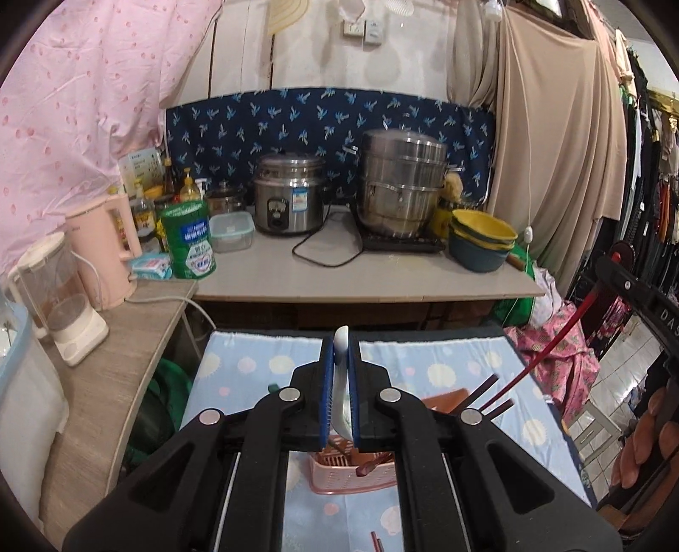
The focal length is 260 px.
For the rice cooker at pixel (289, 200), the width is 8.7in.
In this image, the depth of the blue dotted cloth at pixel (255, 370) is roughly 16.6in.
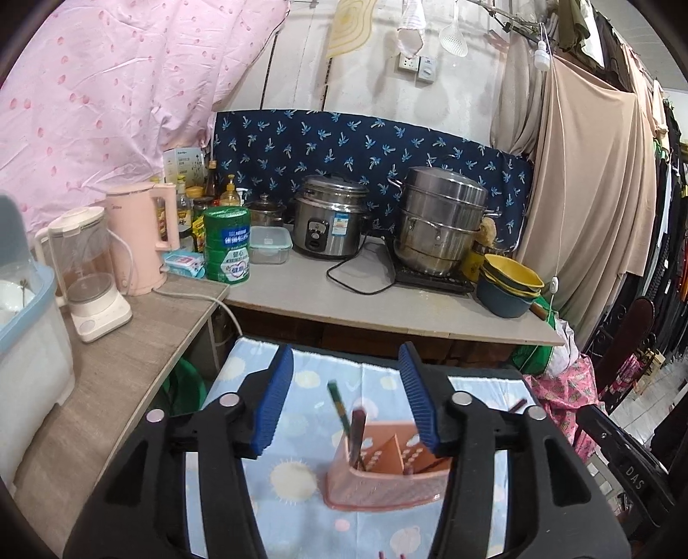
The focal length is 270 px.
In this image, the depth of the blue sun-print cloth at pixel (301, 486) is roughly 10.5in.
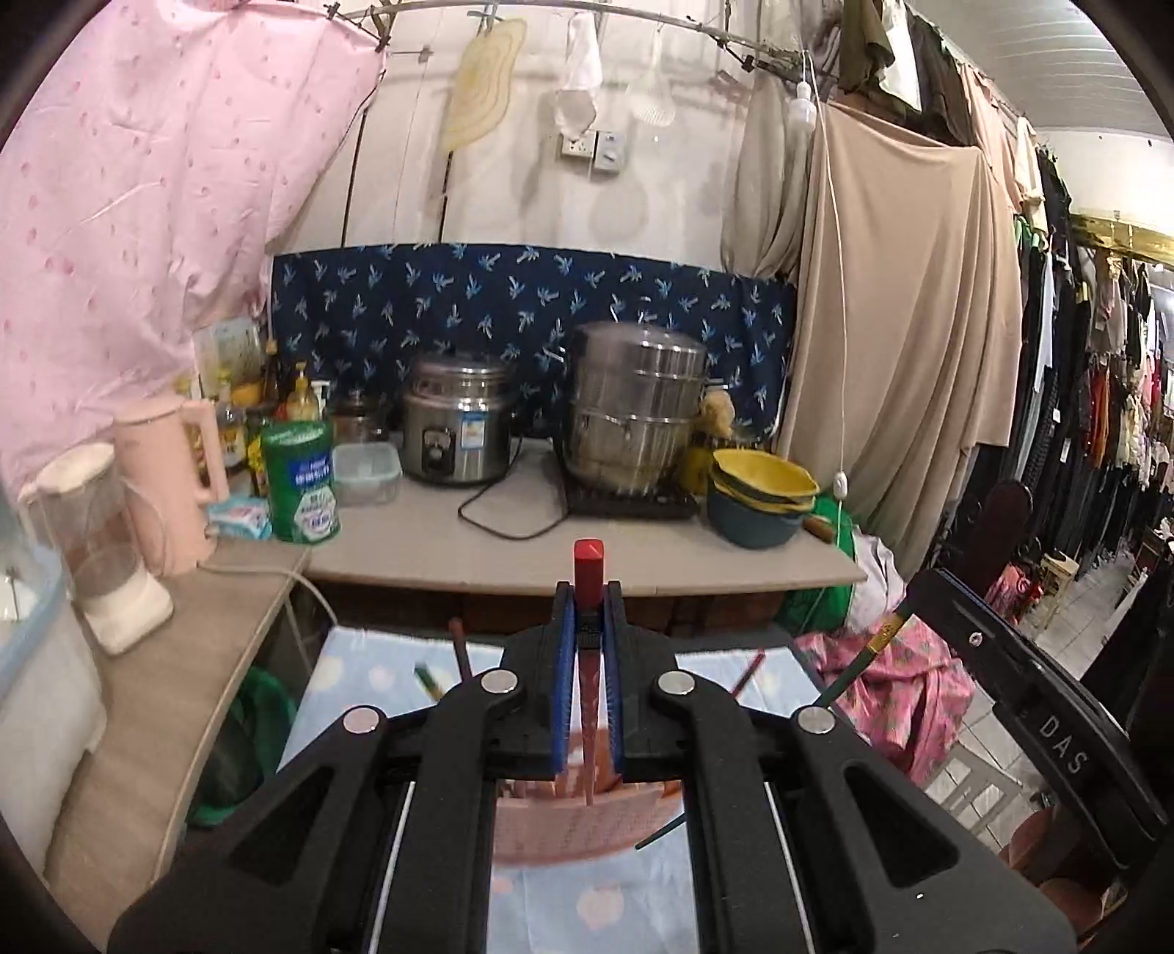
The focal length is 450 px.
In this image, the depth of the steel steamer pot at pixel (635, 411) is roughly 32.4in.
